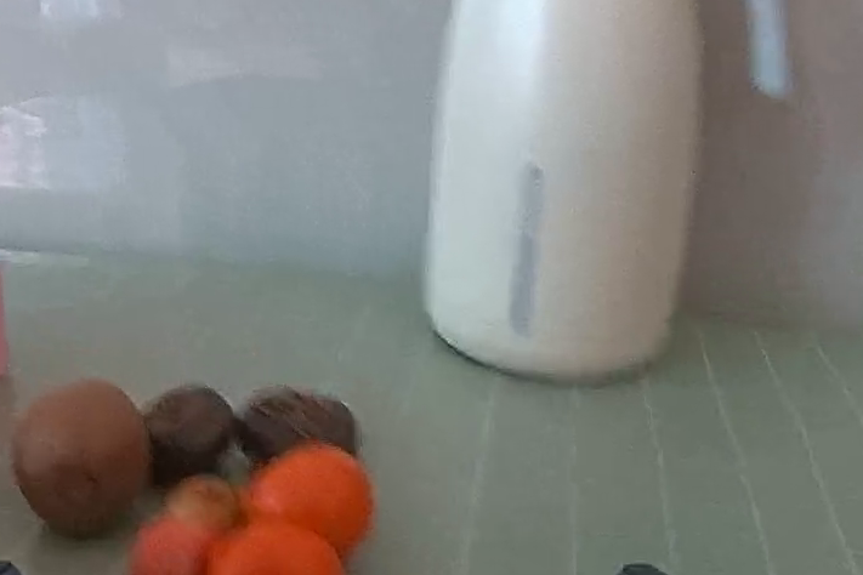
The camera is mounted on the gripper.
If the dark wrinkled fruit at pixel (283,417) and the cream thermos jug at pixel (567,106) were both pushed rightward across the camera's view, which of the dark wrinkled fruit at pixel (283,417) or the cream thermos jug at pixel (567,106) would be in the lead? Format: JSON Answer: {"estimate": "the cream thermos jug"}
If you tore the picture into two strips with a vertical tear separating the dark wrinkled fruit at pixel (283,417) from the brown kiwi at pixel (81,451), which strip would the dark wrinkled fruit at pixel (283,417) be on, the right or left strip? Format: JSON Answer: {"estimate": "right"}
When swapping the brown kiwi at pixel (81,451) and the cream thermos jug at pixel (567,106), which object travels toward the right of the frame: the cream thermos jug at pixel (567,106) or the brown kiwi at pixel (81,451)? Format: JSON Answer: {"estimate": "the brown kiwi"}
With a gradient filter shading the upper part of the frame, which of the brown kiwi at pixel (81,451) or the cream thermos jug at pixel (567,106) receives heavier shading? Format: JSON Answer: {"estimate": "the cream thermos jug"}
